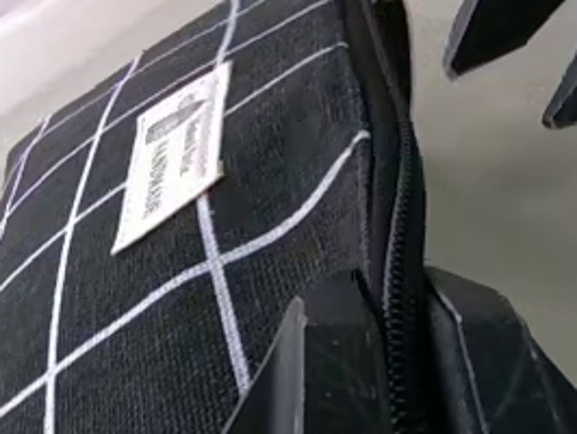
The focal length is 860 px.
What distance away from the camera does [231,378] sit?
121mm

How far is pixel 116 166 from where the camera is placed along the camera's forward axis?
201mm

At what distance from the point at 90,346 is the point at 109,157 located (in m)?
0.069

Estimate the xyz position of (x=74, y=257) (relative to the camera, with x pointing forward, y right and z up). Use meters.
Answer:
(0.178, -0.044, -0.008)

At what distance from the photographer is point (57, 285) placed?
0.173m

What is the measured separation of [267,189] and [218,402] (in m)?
0.042

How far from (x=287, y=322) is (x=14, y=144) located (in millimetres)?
225

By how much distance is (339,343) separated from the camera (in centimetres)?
7.2

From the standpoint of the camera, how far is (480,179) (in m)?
0.257

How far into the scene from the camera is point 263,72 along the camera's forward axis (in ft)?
0.608

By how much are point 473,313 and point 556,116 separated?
0.176 m

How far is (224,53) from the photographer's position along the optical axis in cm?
21.2

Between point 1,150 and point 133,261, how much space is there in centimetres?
13.5

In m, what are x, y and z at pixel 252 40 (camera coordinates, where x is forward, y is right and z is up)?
(0.206, -0.008, 0.042)

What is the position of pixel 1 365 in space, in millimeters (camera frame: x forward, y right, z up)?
(167, -56, -29)

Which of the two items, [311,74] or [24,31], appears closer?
[311,74]

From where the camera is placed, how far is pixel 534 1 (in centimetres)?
28.3

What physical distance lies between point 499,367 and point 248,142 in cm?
10.2

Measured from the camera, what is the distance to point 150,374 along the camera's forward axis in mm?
134

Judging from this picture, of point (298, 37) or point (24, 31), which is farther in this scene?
point (24, 31)
